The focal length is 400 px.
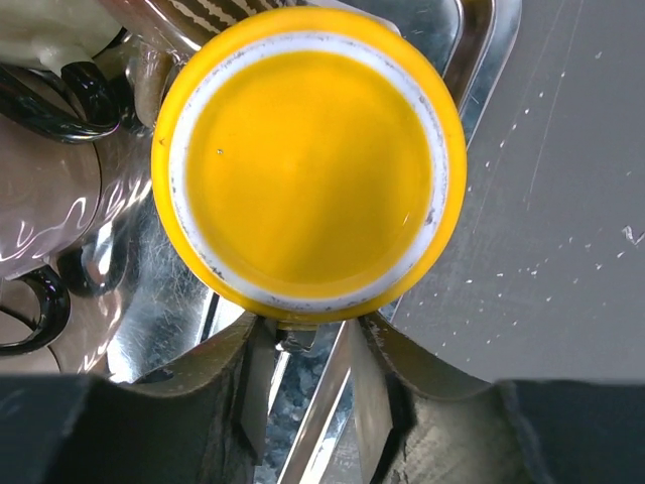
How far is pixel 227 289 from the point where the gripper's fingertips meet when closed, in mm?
48

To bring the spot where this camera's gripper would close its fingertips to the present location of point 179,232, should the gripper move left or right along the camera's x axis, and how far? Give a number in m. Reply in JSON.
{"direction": "left", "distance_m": 0.033}

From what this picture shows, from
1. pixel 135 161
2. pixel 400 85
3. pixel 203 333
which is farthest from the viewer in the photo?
pixel 203 333

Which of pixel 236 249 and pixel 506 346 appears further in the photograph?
pixel 506 346

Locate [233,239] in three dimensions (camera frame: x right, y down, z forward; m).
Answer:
(-0.024, -0.002, 0.105)

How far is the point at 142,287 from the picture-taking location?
20.0 centimetres

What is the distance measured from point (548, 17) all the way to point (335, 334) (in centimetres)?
17.4

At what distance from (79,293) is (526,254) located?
228 millimetres

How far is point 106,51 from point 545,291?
0.774ft

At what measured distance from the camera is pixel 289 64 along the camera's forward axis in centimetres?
9.1

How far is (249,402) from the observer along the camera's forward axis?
7.9cm

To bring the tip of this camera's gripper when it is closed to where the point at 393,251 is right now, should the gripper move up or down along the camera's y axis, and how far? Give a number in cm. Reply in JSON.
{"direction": "up", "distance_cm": 1.9}

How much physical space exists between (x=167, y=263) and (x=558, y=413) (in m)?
0.19

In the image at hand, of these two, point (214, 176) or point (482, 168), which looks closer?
point (214, 176)

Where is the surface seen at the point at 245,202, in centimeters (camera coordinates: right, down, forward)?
(-2.0, -1.1, 10.2)

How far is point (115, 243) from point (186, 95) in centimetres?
12.7

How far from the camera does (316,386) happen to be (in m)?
0.22

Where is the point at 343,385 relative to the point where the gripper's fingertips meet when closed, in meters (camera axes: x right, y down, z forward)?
(0.015, 0.055, 0.063)

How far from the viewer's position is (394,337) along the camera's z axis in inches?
3.89

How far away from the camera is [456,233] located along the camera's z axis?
0.19 m

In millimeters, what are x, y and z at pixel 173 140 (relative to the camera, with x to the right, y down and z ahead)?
(-36, -25, 94)

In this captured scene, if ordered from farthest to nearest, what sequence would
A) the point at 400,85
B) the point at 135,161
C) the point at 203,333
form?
the point at 203,333 > the point at 135,161 > the point at 400,85

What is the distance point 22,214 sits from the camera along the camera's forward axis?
0.14 meters

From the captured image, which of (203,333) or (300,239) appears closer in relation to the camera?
(300,239)

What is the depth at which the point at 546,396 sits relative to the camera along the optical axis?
33 mm

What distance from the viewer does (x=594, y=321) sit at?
20.9cm

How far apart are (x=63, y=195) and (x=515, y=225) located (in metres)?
0.20
